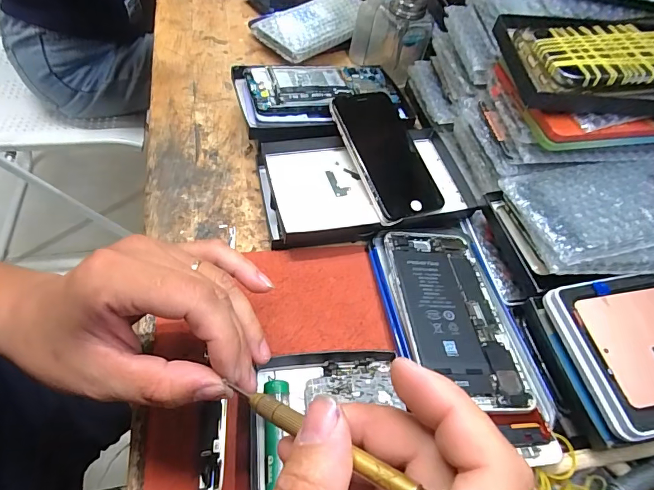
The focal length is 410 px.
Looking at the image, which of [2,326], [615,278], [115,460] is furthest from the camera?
[115,460]

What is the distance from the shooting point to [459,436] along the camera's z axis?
0.122 m

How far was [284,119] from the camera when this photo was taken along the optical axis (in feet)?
1.276

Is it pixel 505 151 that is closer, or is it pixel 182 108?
pixel 505 151

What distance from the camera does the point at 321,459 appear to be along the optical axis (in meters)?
0.133

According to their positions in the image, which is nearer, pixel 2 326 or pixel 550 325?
pixel 2 326

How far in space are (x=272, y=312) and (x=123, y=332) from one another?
0.132 meters

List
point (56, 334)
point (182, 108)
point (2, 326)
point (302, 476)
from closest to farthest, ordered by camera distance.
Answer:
point (302, 476) → point (56, 334) → point (2, 326) → point (182, 108)

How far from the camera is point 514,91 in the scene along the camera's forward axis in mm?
337

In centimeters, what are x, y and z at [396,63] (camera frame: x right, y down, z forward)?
(8.1, -21.5, 48.7)

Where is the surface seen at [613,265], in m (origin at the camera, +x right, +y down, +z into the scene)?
(0.199, 0.014, 0.294)

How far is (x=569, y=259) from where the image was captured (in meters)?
0.285

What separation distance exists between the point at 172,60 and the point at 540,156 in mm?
407

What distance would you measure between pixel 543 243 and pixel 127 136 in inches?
30.15

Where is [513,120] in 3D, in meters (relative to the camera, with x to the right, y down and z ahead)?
(0.151, -0.101, 0.340)

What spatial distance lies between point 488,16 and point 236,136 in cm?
26.2

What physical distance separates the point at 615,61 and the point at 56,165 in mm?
1367

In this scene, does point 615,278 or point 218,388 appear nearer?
point 218,388

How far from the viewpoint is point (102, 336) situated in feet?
0.626

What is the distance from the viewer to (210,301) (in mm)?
188

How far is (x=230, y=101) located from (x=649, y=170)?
1.299 feet

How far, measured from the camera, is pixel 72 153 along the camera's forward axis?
1221 mm

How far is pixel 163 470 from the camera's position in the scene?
247 millimetres
